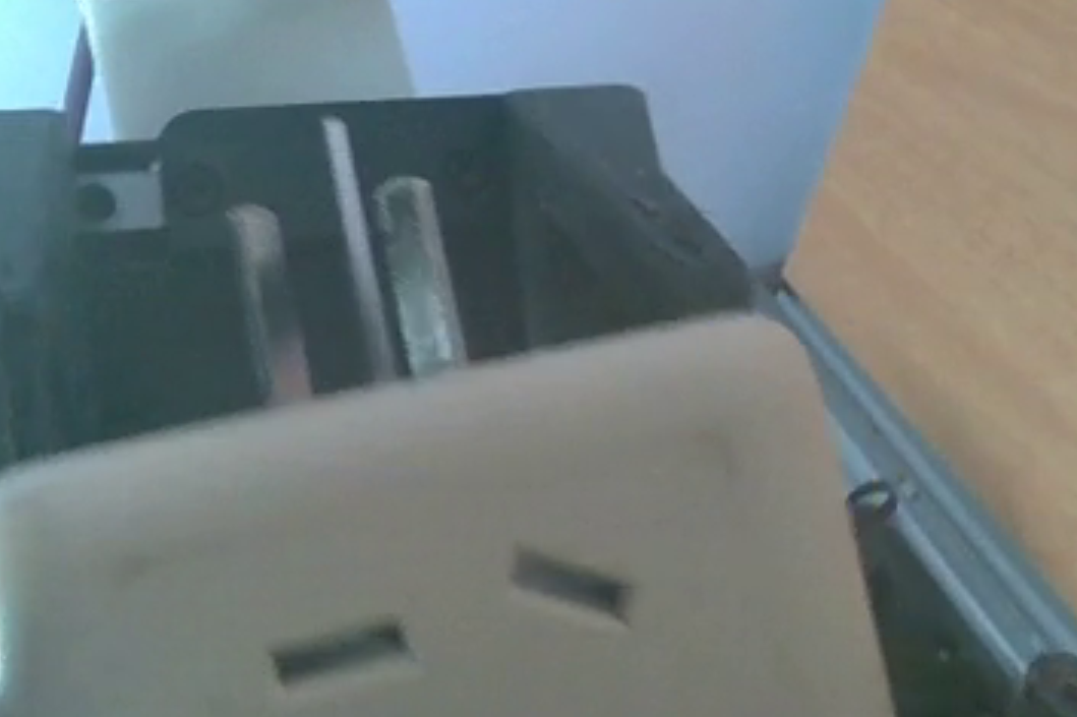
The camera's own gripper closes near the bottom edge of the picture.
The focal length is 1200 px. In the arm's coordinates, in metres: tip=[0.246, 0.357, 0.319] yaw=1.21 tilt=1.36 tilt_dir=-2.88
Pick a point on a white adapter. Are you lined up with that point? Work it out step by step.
White adapter: at (453, 700)
Spot straight below the gripper: right of the picture
Error right in the picture ≈ 0.024 m (measured parallel to the ground, though from here the point appears left of the landing spot)
Error up in the picture ≈ -0.003 m
Picture right, in the arm's axes = (cos(yaw), sin(yaw)) = (cos(1.21), sin(1.21)) = (0.353, 0.936)
Picture up, in the arm's axes = (-sin(yaw), cos(yaw)) = (-0.936, 0.353)
Move = error right · picture right + error up · picture up = 0.024 · (0.353, 0.936) + (-0.003) · (-0.936, 0.353) = (0.011, 0.021) m
New position = tip + move = (0.246, 0.357) + (0.011, 0.021) = (0.257, 0.378) m
Distance to move = √(0.011² + 0.021²) = 0.024 m
Lined up (within 0.02 m)? 0.024 ≥ 0.02, so no
